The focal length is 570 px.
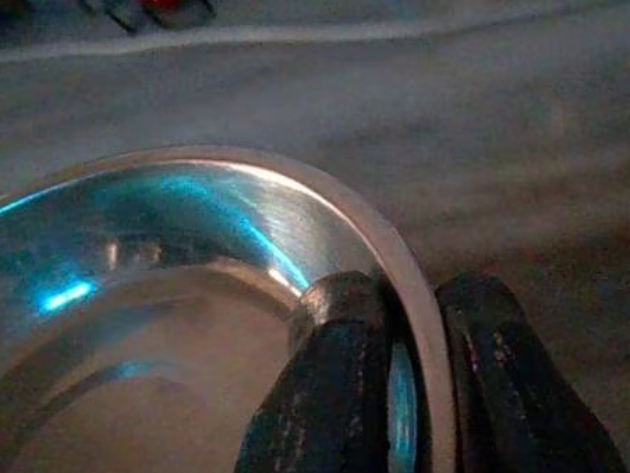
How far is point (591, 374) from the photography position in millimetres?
89

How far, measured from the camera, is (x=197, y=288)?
15.2 centimetres

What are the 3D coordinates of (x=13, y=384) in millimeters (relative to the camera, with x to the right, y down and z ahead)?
(-78, 39, 151)

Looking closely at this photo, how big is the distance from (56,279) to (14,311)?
14 mm

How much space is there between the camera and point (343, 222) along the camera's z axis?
0.11 meters

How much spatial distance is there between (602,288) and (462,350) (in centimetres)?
4.7

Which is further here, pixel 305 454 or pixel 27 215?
pixel 27 215

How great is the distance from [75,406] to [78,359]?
1.4cm

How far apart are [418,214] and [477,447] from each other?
7.0 centimetres

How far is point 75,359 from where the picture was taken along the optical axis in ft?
0.50

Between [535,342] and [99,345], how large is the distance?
0.390ft

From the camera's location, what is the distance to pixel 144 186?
5.76 inches

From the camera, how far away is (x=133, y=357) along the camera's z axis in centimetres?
14.8

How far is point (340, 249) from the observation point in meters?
0.12

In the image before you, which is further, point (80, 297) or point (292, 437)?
point (80, 297)

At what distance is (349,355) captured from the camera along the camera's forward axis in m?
0.07

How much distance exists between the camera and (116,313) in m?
0.16

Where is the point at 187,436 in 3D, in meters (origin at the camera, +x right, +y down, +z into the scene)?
(-0.028, 0.045, 0.126)

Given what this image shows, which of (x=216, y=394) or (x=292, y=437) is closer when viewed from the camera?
(x=292, y=437)

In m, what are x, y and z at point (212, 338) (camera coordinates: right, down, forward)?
(-0.026, 0.026, 0.142)
